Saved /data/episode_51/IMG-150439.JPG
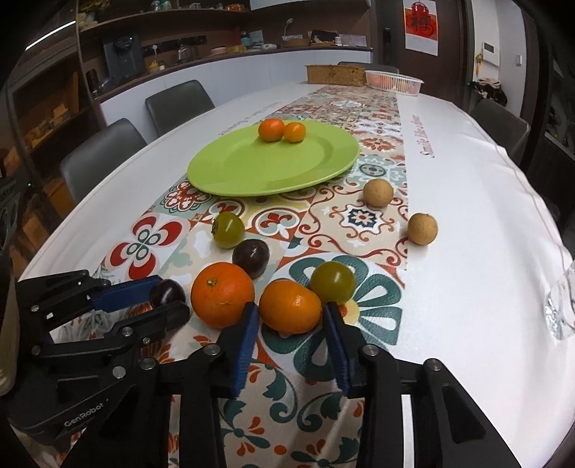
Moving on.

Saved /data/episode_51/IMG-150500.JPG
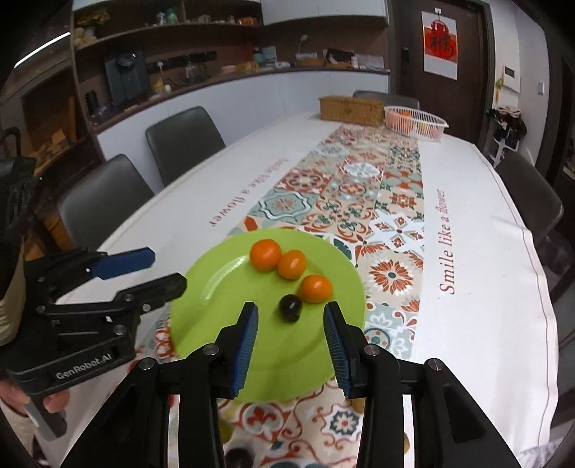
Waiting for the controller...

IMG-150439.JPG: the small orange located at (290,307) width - 3.5 cm
